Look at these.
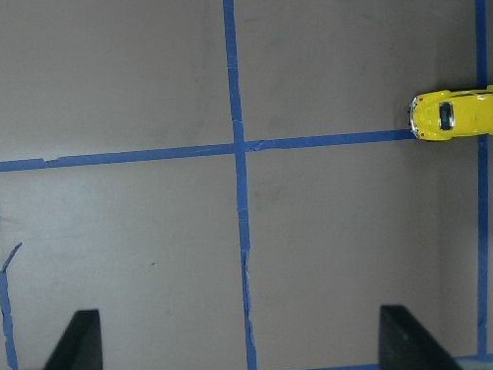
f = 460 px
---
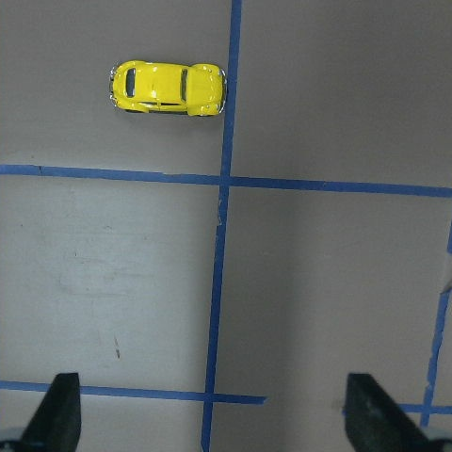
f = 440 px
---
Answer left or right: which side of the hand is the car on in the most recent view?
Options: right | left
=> left
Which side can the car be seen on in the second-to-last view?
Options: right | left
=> right
